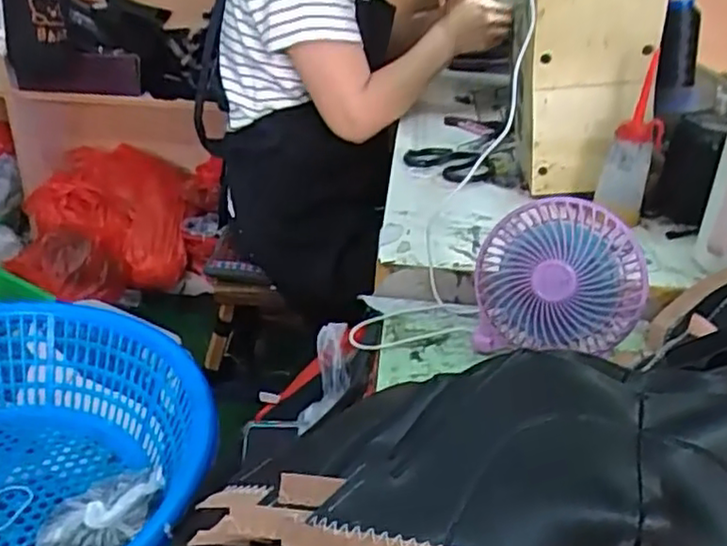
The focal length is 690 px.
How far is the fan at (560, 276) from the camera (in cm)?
55.8
